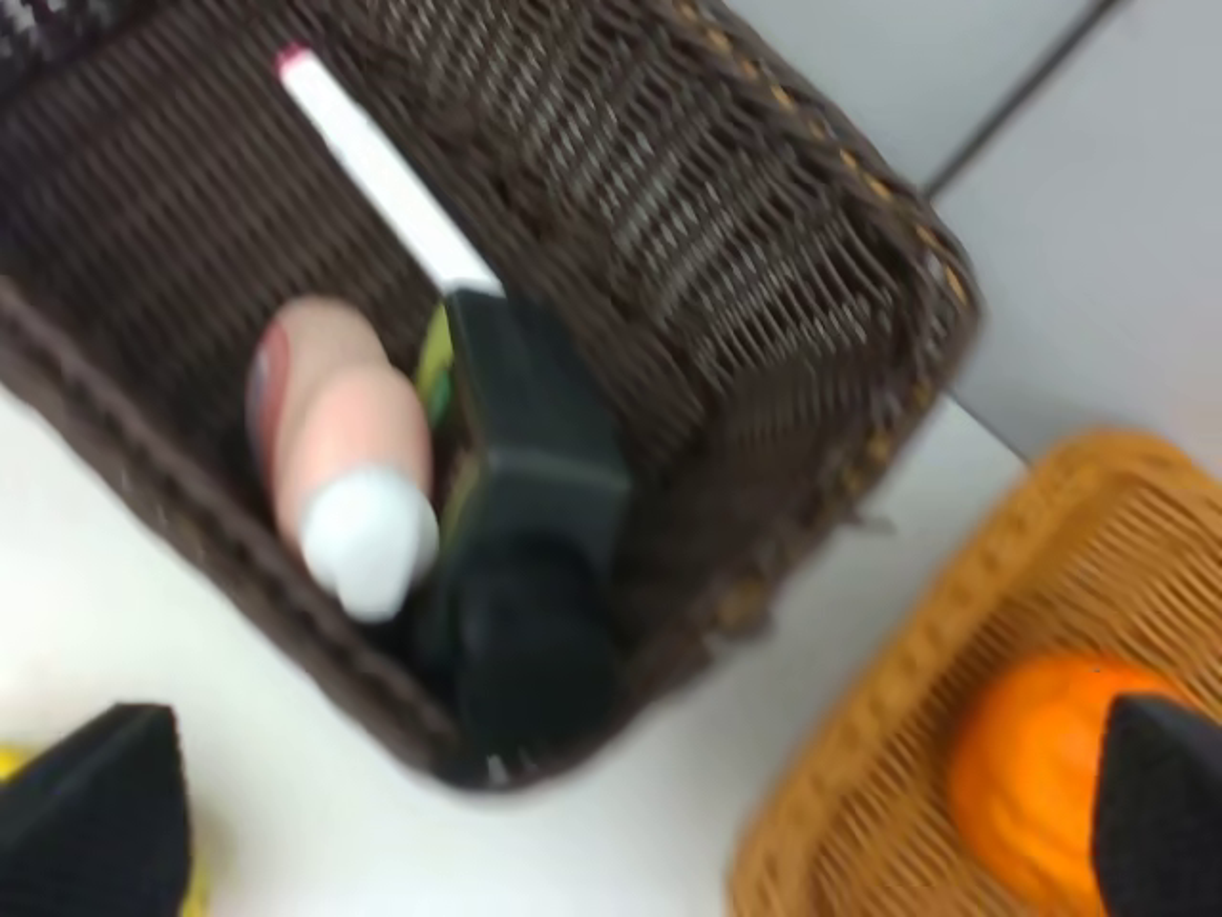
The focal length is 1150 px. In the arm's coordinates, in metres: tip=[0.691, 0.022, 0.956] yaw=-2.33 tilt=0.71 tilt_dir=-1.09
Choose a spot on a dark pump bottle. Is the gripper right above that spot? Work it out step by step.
Dark pump bottle: at (510, 621)
Going straight down, the gripper lands at: (473, 777)
Error right in the image ≈ 0.004 m
Error up in the image ≈ 0.029 m
Image right, in the arm's axes = (cos(yaw), sin(yaw)) = (cos(-2.33), sin(-2.33)) = (-0.688, -0.725)
Image up, in the arm's axes = (-sin(yaw), cos(yaw)) = (0.725, -0.688)
Move = error right * image right + error up * image up = 0.004 * (-0.688, -0.725) + 0.029 * (0.725, -0.688) = (0.018, -0.023) m
Goal = tip + move = (0.691, 0.022) + (0.018, -0.023) = (0.709, -0.001) m
Length of the move = sqrt(0.018^2 + (-0.023)^2) = 0.029 m
Lined up (within 0.02 m)? 0.029 >= 0.02, so no
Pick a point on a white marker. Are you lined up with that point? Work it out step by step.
White marker: at (367, 153)
Going straight down, the gripper lands at: (473, 777)
Error right in the image ≈ -0.023 m
Error up in the image ≈ 0.187 m
Image right, in the arm's axes = (cos(yaw), sin(yaw)) = (cos(-2.33), sin(-2.33)) = (-0.688, -0.725)
Image up, in the arm's axes = (-sin(yaw), cos(yaw)) = (0.725, -0.688)
Move = error right * image right + error up * image up = -0.023 * (-0.688, -0.725) + 0.187 * (0.725, -0.688) = (0.151, -0.112) m
Goal = tip + move = (0.691, 0.022) + (0.151, -0.112) = (0.842, -0.090) m
Length of the move = sqrt(0.151^2 + (-0.112)^2) = 0.188 m
Lined up (within 0.02 m)? 0.188 >= 0.02, so no
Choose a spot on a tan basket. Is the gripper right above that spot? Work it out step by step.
Tan basket: at (1096, 558)
Going straight down, the gripper lands at: (473, 777)
Error right in the image ≈ 0.195 m
Error up in the image ≈ 0.064 m
Image right, in the arm's axes = (cos(yaw), sin(yaw)) = (cos(-2.33), sin(-2.33)) = (-0.688, -0.725)
Image up, in the arm's axes = (-sin(yaw), cos(yaw)) = (0.725, -0.688)
Move = error right * image right + error up * image up = 0.195 * (-0.688, -0.725) + 0.064 * (0.725, -0.688) = (-0.088, -0.185) m
Goal = tip + move = (0.691, 0.022) + (-0.088, -0.185) = (0.603, -0.163) m
Length of the move = sqrt((-0.088)^2 + (-0.185)^2) = 0.205 m
Lined up (within 0.02 m)? 0.205 >= 0.02, so no
